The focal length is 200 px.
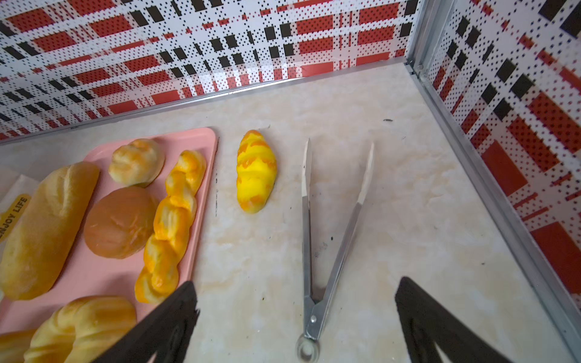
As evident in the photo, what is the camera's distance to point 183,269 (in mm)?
259

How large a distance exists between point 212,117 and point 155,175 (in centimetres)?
14.2

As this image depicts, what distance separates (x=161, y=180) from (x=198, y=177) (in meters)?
0.079

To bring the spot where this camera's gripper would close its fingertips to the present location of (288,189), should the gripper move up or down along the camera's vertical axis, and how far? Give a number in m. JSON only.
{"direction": "up", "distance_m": 0.034}

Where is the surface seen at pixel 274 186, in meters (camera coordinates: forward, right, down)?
(0.300, -0.029, 0.012)

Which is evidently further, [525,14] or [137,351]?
[525,14]

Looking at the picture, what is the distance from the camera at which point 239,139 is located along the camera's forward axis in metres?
0.358

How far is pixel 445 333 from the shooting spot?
65 mm

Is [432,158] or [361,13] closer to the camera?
[432,158]

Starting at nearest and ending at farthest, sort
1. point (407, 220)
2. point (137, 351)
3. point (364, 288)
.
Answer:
point (137, 351) → point (364, 288) → point (407, 220)

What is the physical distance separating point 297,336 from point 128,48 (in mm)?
536

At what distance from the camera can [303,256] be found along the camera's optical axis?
0.241 metres

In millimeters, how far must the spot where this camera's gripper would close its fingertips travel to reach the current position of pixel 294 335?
156

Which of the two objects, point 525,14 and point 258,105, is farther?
point 258,105

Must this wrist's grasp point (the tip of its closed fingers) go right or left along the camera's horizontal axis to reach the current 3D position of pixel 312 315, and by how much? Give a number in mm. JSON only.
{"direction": "right", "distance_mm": 19}

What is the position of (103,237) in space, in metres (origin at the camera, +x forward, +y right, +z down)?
(0.253, -0.238, 0.071)

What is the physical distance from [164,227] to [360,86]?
1.231 ft

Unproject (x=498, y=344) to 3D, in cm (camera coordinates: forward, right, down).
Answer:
(18.3, 18.3, 14.1)

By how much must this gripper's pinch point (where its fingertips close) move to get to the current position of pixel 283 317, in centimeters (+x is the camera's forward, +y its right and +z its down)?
(12.6, -1.1, 9.2)

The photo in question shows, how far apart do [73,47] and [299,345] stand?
23.47 inches

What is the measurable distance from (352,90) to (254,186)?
245 millimetres

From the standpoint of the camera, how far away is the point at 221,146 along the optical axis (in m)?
0.356

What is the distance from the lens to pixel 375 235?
24.5 centimetres

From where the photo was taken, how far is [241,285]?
0.243m

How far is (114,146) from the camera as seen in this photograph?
1.305 feet

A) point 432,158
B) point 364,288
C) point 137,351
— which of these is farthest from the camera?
point 432,158

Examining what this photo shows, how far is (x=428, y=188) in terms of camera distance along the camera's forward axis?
0.856 feet
